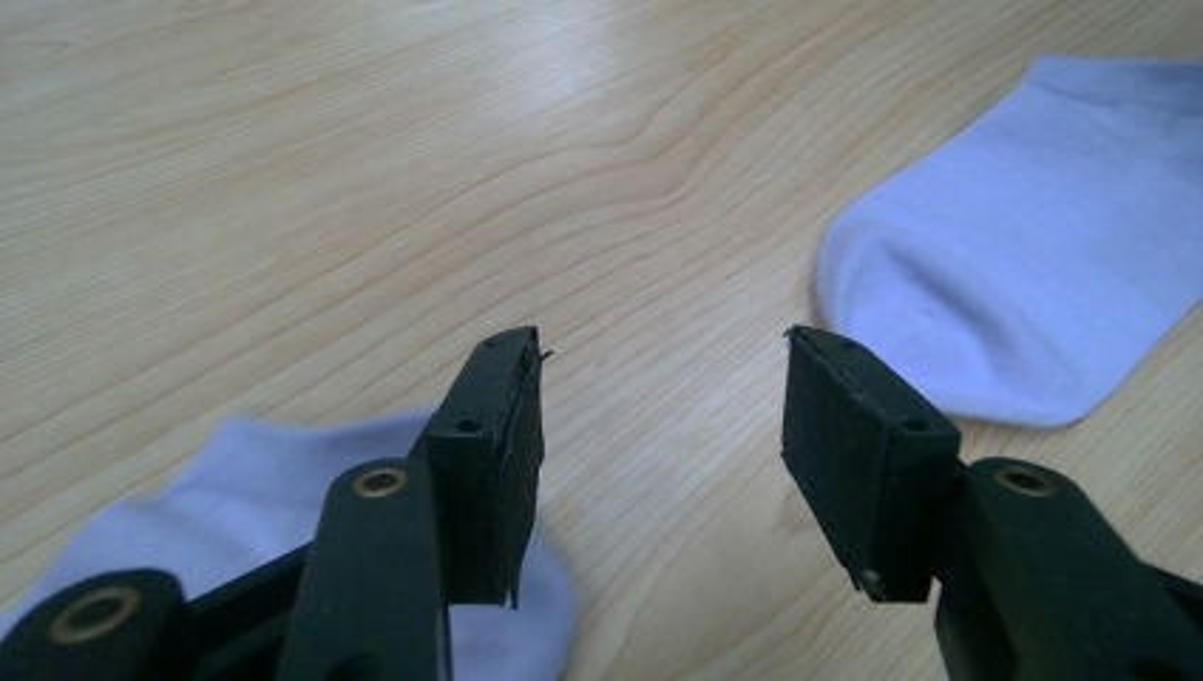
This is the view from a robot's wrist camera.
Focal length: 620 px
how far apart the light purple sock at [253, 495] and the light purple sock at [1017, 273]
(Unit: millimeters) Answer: ~205 mm
